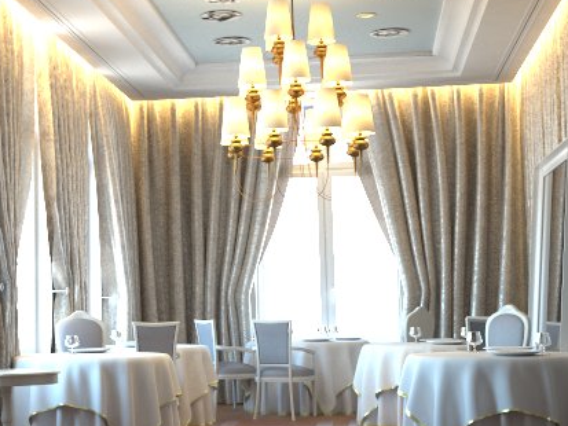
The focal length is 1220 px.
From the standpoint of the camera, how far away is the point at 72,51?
13563 mm

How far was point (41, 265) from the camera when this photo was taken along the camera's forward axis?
1274cm

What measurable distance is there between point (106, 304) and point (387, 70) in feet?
14.9

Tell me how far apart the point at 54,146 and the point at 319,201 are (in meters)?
5.00

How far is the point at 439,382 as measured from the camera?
958 cm

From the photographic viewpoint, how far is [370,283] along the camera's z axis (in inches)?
900

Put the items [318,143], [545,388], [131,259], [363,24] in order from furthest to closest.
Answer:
[131,259]
[363,24]
[318,143]
[545,388]

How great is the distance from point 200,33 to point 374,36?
6.60 ft

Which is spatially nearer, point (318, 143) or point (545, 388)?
point (545, 388)

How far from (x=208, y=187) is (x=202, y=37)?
3055mm

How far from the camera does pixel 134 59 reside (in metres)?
13.7

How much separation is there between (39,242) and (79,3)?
290 cm

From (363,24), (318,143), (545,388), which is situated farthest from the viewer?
(363,24)

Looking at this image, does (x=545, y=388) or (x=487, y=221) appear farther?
(x=487, y=221)

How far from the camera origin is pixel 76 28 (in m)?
12.1

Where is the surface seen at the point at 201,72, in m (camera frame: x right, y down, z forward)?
(-1.05, -1.80, 15.53)

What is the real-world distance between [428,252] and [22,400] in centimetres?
706

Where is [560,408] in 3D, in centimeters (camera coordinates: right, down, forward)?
(203, 145, 948)

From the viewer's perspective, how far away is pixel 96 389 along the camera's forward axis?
1004 cm

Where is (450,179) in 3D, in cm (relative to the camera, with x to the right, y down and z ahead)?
(213, -44, 1625)

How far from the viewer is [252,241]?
16.0 meters

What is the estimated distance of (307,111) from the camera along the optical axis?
11.9 meters
